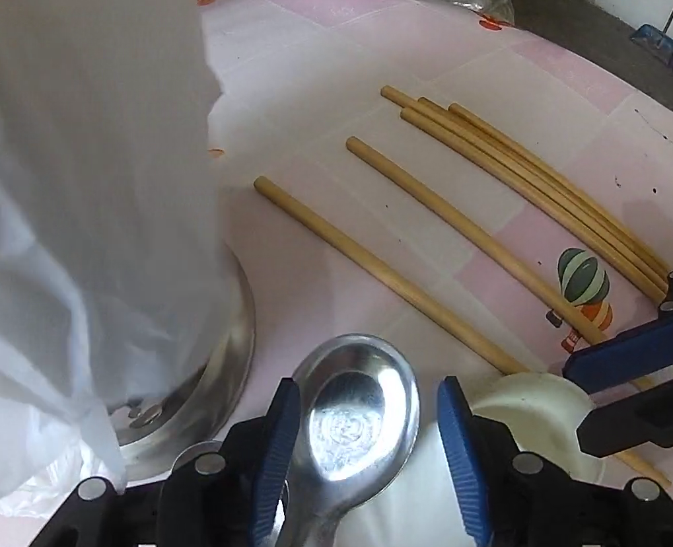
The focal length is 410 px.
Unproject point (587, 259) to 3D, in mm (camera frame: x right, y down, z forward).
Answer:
(124, -8, 173)

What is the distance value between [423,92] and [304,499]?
0.225 m

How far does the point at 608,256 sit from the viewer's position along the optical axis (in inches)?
6.73

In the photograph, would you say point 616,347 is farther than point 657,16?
No

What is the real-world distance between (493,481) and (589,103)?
286 millimetres

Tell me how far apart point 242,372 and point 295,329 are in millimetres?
27

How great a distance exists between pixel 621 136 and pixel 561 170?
8.5cm

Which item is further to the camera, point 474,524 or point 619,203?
point 619,203

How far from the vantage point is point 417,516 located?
12.2 centimetres

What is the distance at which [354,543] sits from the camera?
117 millimetres

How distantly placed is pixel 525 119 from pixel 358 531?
24.0cm

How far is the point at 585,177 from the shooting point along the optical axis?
20.0 centimetres

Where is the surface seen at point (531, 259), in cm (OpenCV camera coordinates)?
(8.9, -0.7, 17.2)

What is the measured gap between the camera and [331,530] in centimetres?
11.9

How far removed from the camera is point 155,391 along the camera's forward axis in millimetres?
115

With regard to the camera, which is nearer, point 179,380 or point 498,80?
point 179,380

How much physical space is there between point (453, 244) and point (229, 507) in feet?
0.468

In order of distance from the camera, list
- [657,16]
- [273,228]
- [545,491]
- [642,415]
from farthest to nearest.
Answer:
1. [657,16]
2. [273,228]
3. [642,415]
4. [545,491]

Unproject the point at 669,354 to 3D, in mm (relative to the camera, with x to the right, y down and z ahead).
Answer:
(117, 28, 106)

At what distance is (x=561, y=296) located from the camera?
15.8 centimetres

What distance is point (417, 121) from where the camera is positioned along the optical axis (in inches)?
8.28

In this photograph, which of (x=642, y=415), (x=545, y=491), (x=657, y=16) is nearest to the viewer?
(x=545, y=491)

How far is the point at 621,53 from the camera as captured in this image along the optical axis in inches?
52.22
